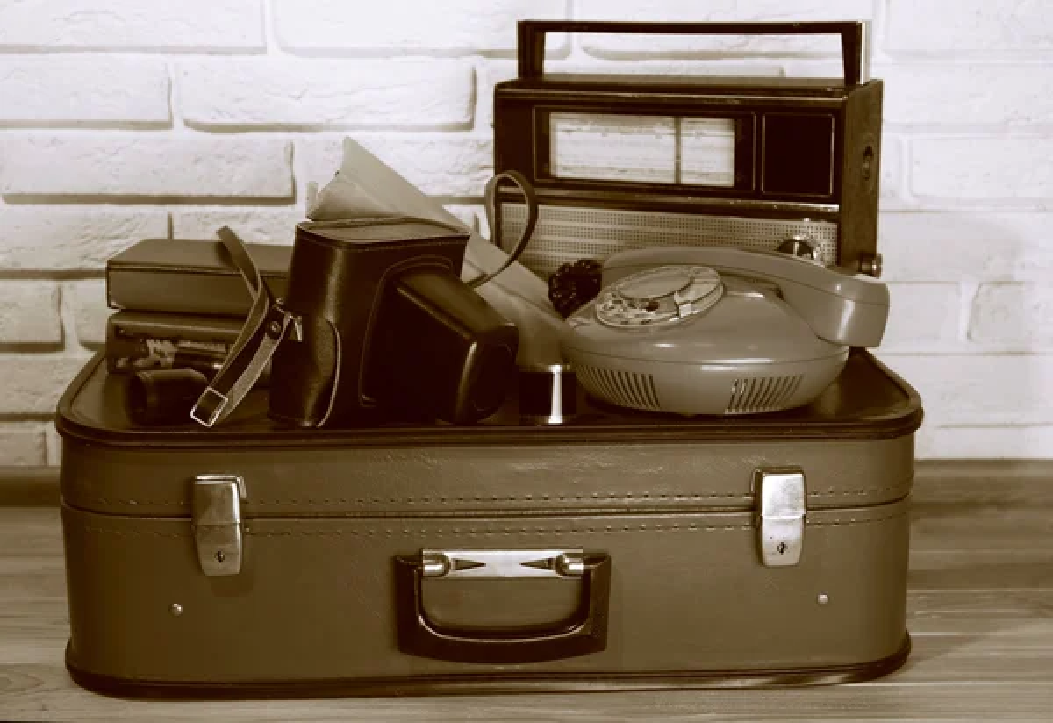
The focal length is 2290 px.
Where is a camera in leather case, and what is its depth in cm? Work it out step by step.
Position in the image: (386, 329)
Edge pixels: (279, 302), (515, 358)
Span in the image = √((515 − 279)² + (358 − 302)²) = 243 px
True span ≈ 16.7 cm
Depth = focal length × true span / span in the image = 2290 × 16.7 / 243 = 157.4 cm
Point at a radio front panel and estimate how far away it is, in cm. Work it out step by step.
Position in the image: (694, 155)
Edge pixels: (497, 148), (880, 158)
Span in the image = √((880 − 497)² + (158 − 148)²) = 383 px
True span ≈ 30.2 cm
Depth = focal length × true span / span in the image = 2290 × 30.2 / 383 = 180.6 cm
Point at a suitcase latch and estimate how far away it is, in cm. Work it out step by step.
Position in the image: (218, 522)
Edge pixels: (216, 474), (220, 574)
Span in the image = √((220 − 216)² + (574 − 474)²) = 100 px
True span ≈ 6.9 cm
Depth = focal length × true span / span in the image = 2290 × 6.9 / 100 = 158.0 cm
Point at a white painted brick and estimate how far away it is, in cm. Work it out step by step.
Position in the image: (327, 93)
Edge pixels: (179, 90), (474, 93)
Span in the image = √((474 − 179)² + (93 − 90)²) = 295 px
True span ≈ 25.8 cm
Depth = focal length × true span / span in the image = 2290 × 25.8 / 295 = 200.3 cm
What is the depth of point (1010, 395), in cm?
205.7
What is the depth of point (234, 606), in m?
1.601
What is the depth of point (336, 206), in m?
1.668
